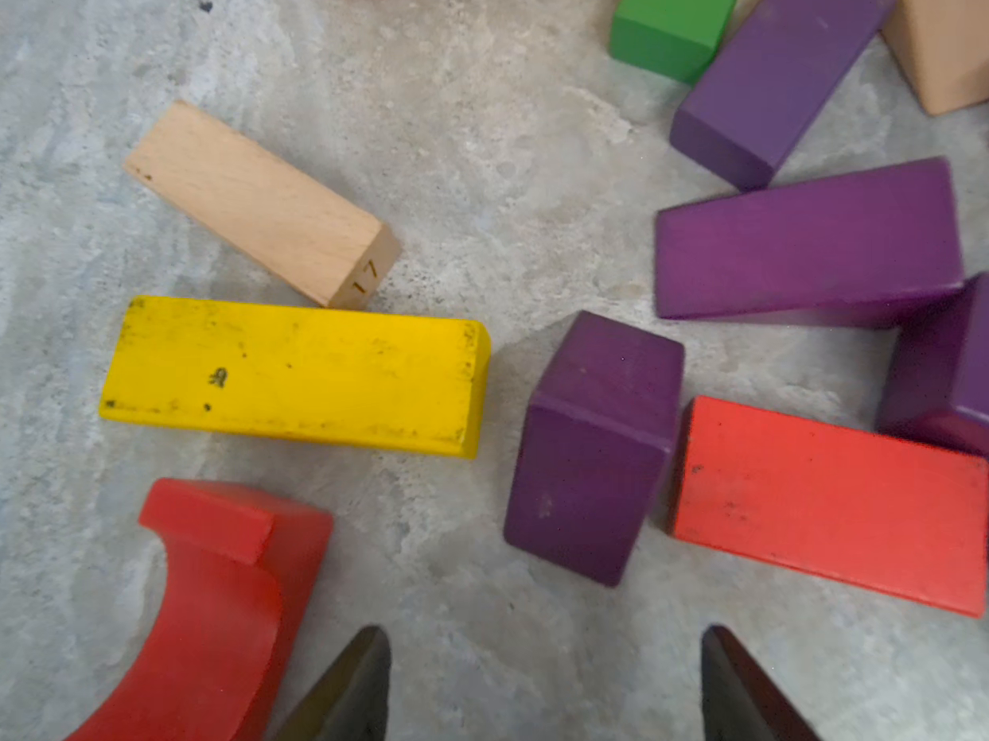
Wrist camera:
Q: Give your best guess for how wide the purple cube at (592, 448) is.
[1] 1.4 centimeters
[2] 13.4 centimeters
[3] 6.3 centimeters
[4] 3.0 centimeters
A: 4
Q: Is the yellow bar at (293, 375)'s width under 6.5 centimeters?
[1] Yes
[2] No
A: 1
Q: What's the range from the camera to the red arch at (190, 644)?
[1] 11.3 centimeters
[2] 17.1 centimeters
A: 1
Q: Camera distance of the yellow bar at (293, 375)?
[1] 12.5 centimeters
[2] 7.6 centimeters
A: 1
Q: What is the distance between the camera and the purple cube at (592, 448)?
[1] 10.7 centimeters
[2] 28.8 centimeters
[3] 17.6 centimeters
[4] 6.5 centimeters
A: 1
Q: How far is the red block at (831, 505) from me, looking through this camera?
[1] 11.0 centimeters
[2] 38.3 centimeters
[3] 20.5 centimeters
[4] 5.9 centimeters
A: 1
